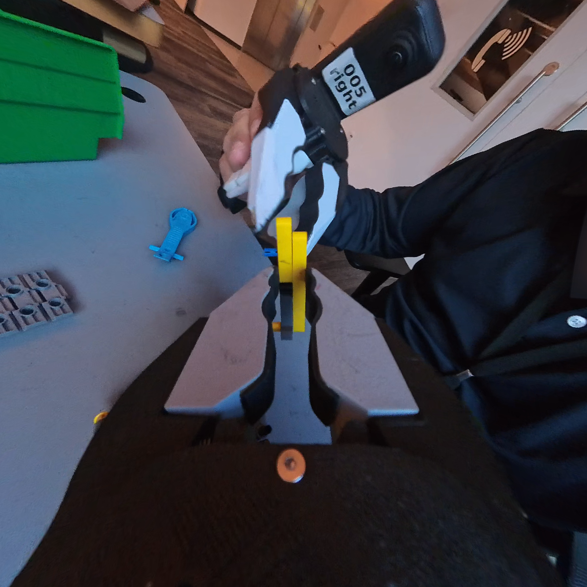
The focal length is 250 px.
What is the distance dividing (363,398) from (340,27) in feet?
19.22

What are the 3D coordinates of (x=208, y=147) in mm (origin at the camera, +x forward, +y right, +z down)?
(1834, -629, -1087)

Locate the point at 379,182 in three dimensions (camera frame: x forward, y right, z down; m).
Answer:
(2.482, 0.870, -1.123)

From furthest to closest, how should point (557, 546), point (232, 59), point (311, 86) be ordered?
1. point (232, 59)
2. point (557, 546)
3. point (311, 86)

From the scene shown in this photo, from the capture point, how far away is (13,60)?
157mm

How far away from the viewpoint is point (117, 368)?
0.508ft

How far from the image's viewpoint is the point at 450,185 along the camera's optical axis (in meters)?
0.35

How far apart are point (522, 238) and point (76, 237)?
0.43 m

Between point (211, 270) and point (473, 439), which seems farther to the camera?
point (211, 270)

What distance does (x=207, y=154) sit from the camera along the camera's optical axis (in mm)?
1753

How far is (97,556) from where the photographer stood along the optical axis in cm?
3.9

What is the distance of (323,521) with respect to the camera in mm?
43

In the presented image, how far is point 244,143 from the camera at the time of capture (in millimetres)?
196

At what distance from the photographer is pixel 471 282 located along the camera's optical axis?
0.982 ft

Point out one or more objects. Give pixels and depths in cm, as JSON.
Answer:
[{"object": "brown holed block", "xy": [31, 299], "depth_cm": 14.6}, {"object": "yellow beam assembly", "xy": [292, 260], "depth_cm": 14.0}, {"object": "smooth grey worktop", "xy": [79, 197], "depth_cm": 21.5}]

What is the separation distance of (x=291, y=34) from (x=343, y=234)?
5933mm

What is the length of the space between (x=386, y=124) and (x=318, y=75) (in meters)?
2.77

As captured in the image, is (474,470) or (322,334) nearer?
(474,470)
